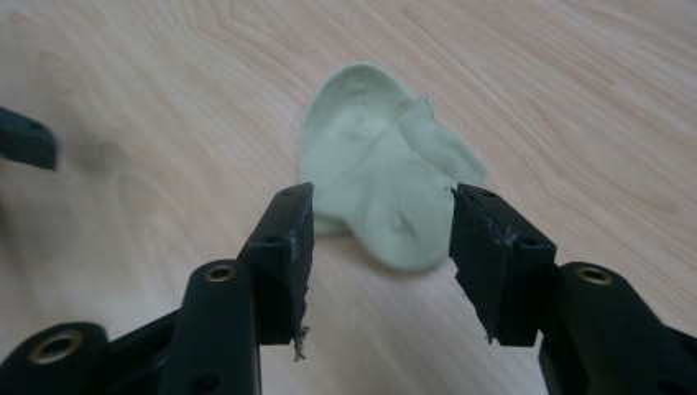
Prompt: what is distance of pixel (x=92, y=46) to the camera
(in centimetres) Number only.
Response: 24.3

Prompt: Is the folded sock near (x=382, y=193) at less than 30 cm from the camera?
Response: yes

Prompt: If I'm looking through this camera, how far away is pixel (x=36, y=198)? (in centimetres) Number only.
Response: 18.9

Prompt: distance from camera to pixel (x=20, y=83)? (in centimetres) Number only.
Response: 22.6

Prompt: hey which is further back, pixel (x=352, y=325) or pixel (x=227, y=150)
Response: pixel (x=227, y=150)

